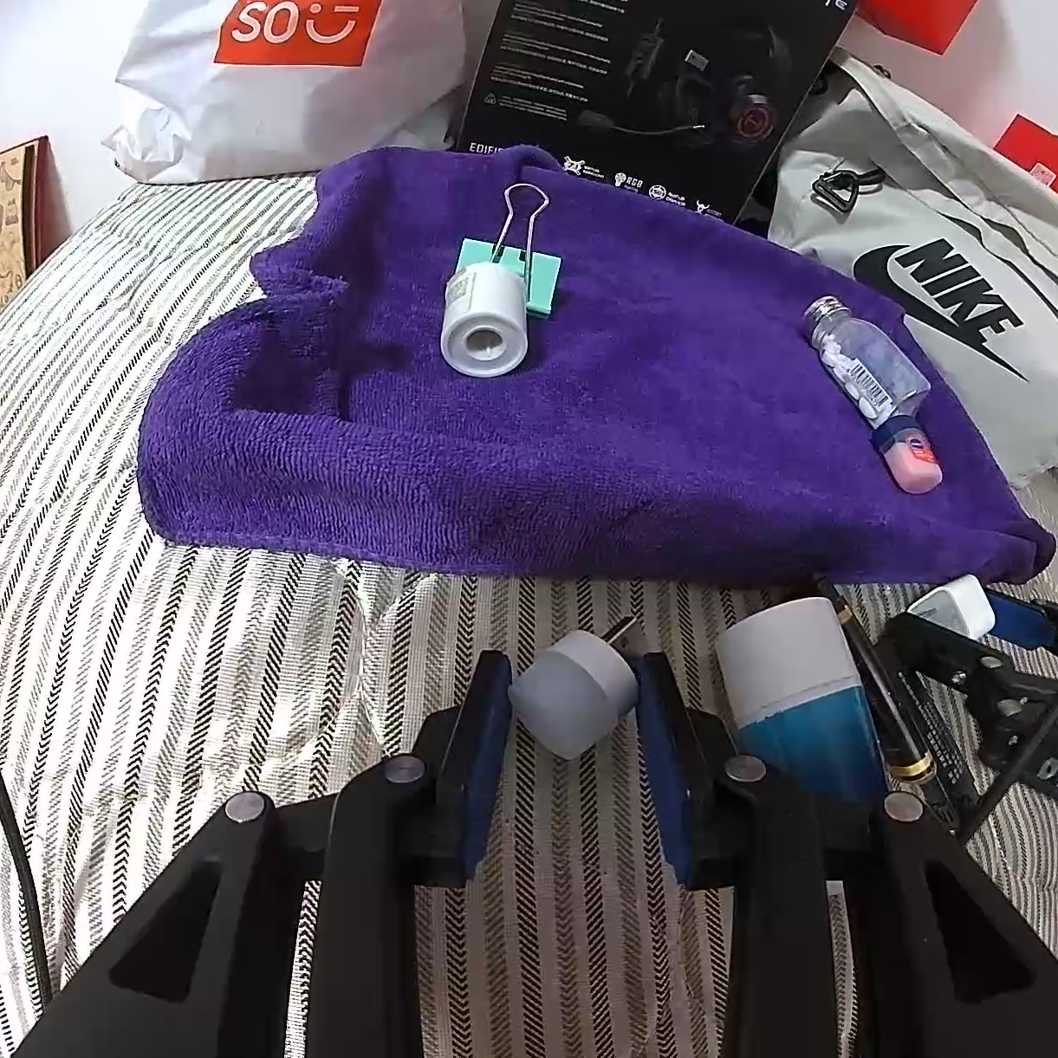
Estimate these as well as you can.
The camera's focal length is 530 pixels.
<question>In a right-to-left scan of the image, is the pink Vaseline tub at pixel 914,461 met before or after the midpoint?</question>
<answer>before</answer>
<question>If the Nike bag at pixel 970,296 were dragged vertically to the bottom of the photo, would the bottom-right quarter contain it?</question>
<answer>yes</answer>
